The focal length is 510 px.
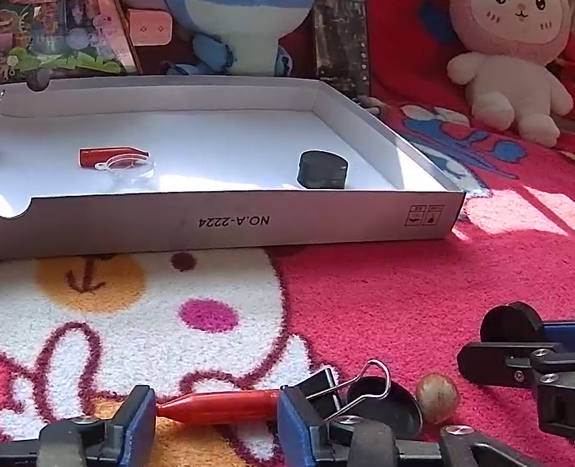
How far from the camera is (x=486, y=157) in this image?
485 mm

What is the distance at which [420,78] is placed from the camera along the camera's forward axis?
2.027 feet

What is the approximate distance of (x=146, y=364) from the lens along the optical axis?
18.8 centimetres

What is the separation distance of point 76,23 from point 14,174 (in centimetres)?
17.4

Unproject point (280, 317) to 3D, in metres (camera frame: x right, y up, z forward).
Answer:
(-0.003, -0.038, 0.228)

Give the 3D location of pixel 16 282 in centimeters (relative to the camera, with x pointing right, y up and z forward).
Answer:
(-12.6, -2.1, 21.2)

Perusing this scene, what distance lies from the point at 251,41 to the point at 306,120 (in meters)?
0.09

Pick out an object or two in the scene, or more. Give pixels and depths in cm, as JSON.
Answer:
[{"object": "red capsule", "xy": [220, 407], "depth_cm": 16.2}, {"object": "box", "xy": [195, 230], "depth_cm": 25.1}]

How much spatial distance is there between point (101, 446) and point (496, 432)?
167 mm

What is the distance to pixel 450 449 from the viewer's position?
90 millimetres

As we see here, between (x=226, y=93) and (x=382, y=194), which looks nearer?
(x=382, y=194)

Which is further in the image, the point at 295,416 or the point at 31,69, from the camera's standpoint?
the point at 31,69

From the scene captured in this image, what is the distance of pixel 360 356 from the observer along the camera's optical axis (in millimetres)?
218

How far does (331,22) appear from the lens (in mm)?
553

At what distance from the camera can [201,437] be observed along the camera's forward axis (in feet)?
0.54

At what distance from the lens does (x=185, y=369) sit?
190 millimetres

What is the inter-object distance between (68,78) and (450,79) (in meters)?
0.47

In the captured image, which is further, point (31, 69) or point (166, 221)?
point (31, 69)
